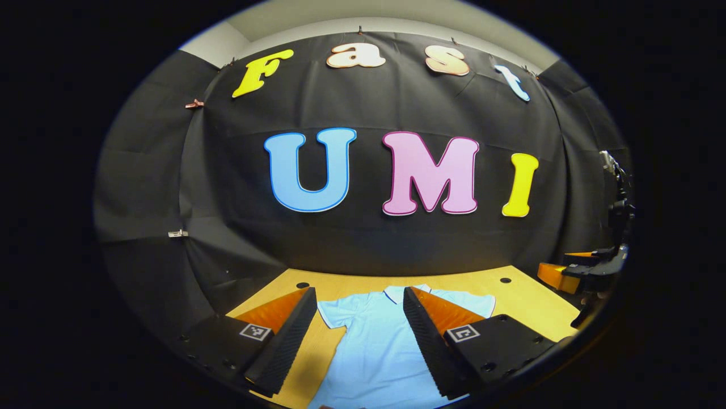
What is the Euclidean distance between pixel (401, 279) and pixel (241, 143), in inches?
approx. 35.3 inches
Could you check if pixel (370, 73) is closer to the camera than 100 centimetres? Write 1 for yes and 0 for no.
1
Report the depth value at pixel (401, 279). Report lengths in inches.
approx. 26.8 inches
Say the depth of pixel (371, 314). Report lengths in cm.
approx. 46.0 centimetres
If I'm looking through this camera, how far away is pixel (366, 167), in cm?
approx. 58.2 centimetres
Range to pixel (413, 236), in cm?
approx. 63.9 centimetres
